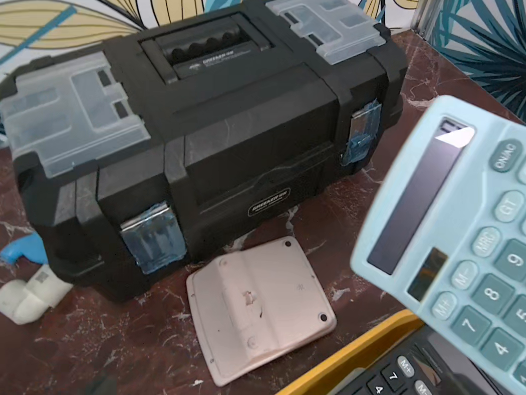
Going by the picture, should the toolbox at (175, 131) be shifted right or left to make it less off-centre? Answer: right
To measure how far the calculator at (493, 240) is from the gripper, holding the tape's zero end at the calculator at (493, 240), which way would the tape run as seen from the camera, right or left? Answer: left
